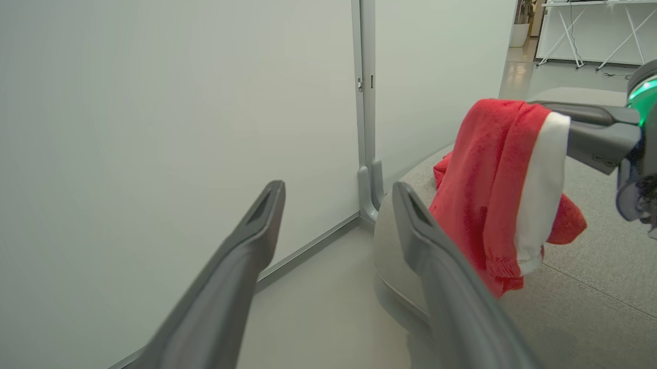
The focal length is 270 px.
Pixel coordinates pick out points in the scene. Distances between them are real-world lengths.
<question>Please estimate how far the spot at pixel x=495, y=42 lies from the spot at pixel x=474, y=137.</question>
<answer>Best guess: 51.8 inches.</answer>
<question>What's the range from the camera to the spot at pixel x=495, y=42?</question>
<answer>It's 45.4 inches away.</answer>
<question>What's the z-distance of the spot at pixel x=581, y=118 from the camera?</question>
<answer>Roughly 6.1 inches from the viewpoint.</answer>
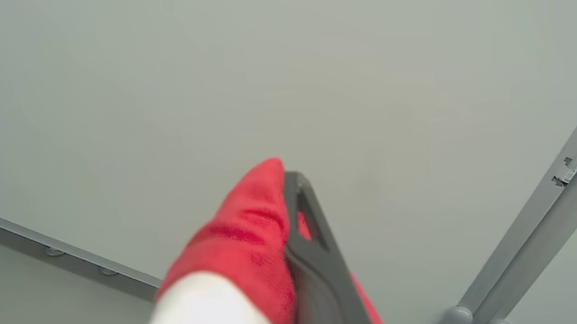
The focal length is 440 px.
<question>Please estimate how far the spot at pixel x=50, y=141 lies from the spot at pixel x=459, y=195.</question>
<answer>Best guess: 23.8 inches.</answer>
<question>What's the range from the camera to the spot at pixel x=48, y=42?</question>
<answer>It's 22.8 inches away.</answer>
<question>What's the z-distance of the spot at pixel x=540, y=33 from the camera?</question>
<answer>Roughly 20.3 inches from the viewpoint.</answer>
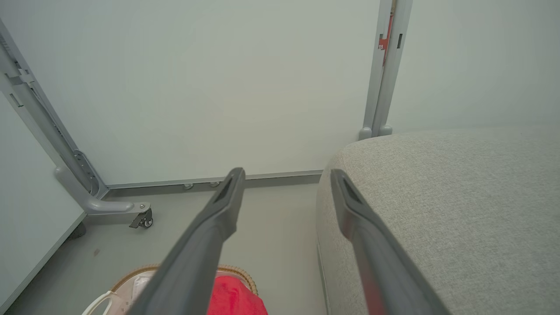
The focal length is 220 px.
<question>Please estimate how far the spot at pixel x=312, y=180 lies from the spot at pixel x=450, y=96.</question>
<answer>Best guess: 20.9 inches.</answer>
<question>What's the range from the camera to the spot at pixel x=355, y=128?</question>
<answer>It's 27.7 inches away.</answer>
<question>What's the z-distance of the spot at pixel x=312, y=180 from the camera?</question>
<answer>Roughly 33.4 inches from the viewpoint.</answer>
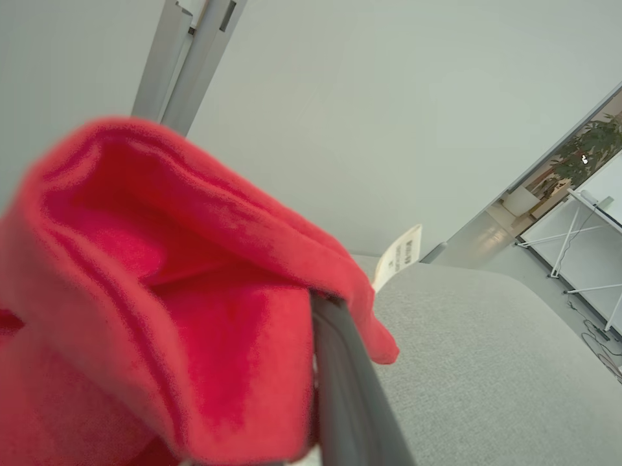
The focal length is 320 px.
<question>Please estimate how far the spot at pixel x=36, y=143 lies from the spot at pixel x=197, y=108.</question>
<answer>Best guess: 8.2 inches.</answer>
<question>What's the range from the camera to the spot at pixel x=595, y=144?</question>
<answer>It's 134.1 inches away.</answer>
<question>What's the z-distance of the spot at pixel x=564, y=220 from the camera?</question>
<answer>Roughly 124.1 inches from the viewpoint.</answer>
